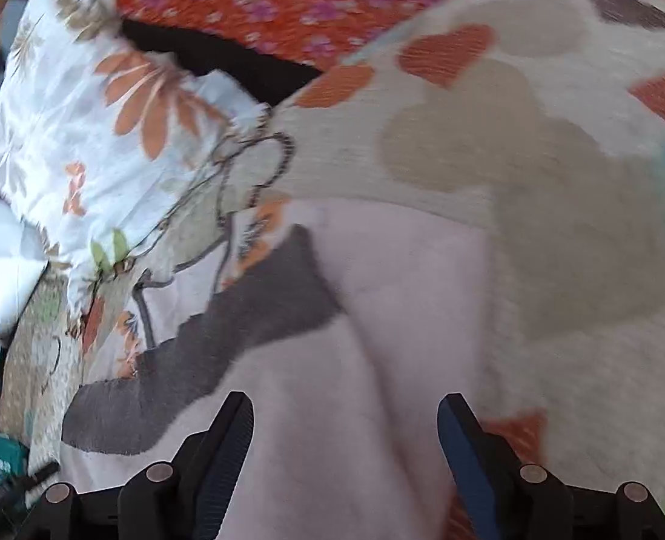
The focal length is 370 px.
<question>Calculate the distance from the pale pink garment @ (x=326, y=465) to point (x=370, y=69). No need to be exact. Tell me briefly.</question>
<answer>approx 12 inches</answer>
<question>Which is the far one, point (x=395, y=137) or the pale pink garment @ (x=326, y=465)? Answer in a sentence.</question>
<answer>It would be point (x=395, y=137).</answer>
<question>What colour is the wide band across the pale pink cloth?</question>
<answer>Dark grey</answer>
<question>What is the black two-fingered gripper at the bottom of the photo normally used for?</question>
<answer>Grasping and holding objects</answer>
<question>camera to point (x=226, y=147) distance pls
No need to be exact. Tell me briefly.</question>
<answer>Looks like 15 inches.</answer>
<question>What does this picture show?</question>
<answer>A black two-fingered gripper is over a pale pink cloth item with a dark grey band, lying on a beige patterned cover beside white fabric with orange flowers.</answer>
